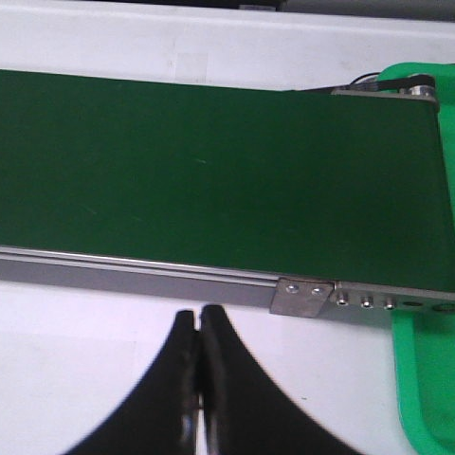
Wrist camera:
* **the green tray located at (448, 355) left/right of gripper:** right
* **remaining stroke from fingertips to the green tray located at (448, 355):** 6.9 in
